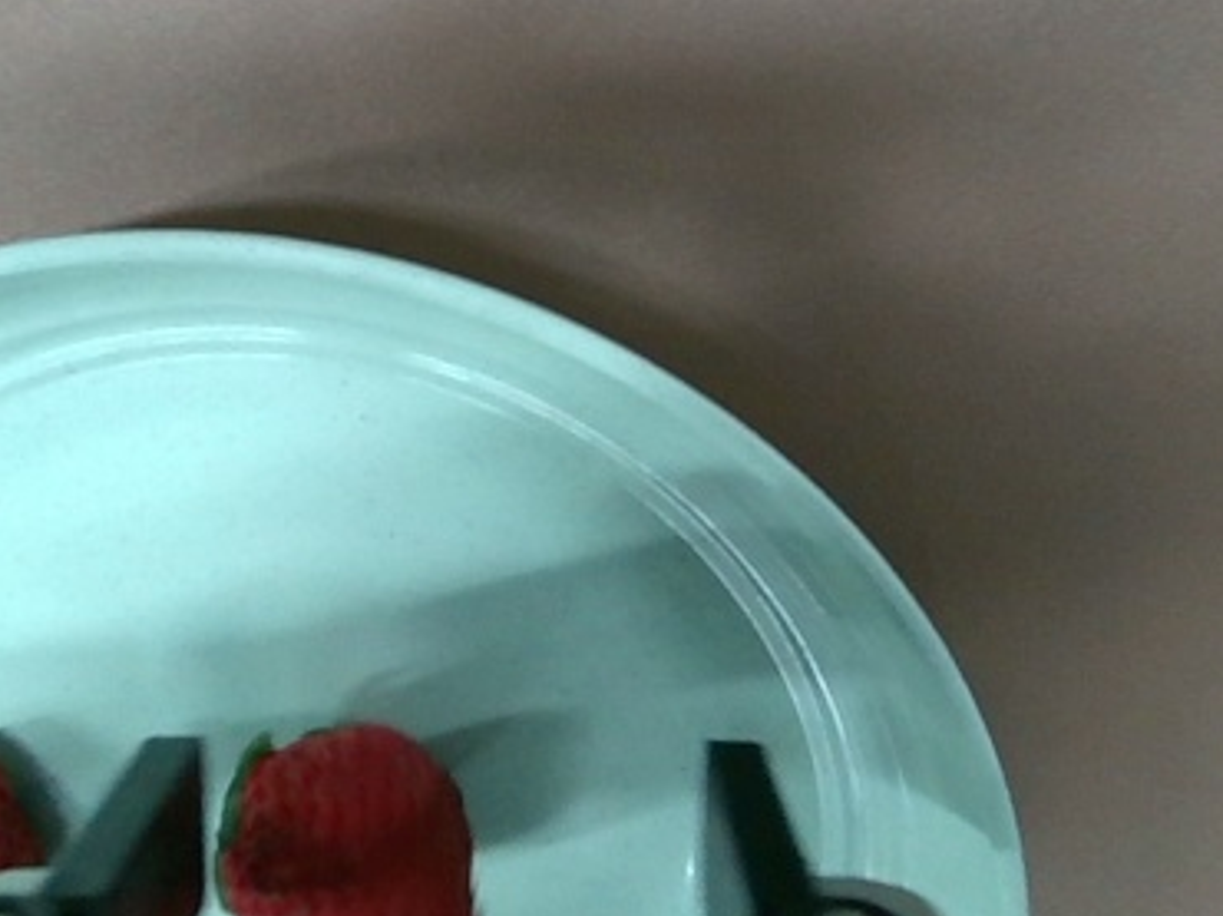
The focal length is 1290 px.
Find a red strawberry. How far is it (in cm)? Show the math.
Pixel: (342, 864)
Edges: (219, 849), (471, 849)
Span in pixels = 471 - 219 = 252 px
Real span ≈ 3.1 cm
Depth = focal length · real span / span in pixels = 1290 · 3.1 / 252 = 15.9 cm
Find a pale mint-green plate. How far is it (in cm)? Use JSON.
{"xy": [94, 491], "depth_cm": 16.7}
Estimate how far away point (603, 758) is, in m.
0.174
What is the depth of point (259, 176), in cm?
15.9
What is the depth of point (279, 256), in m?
0.135
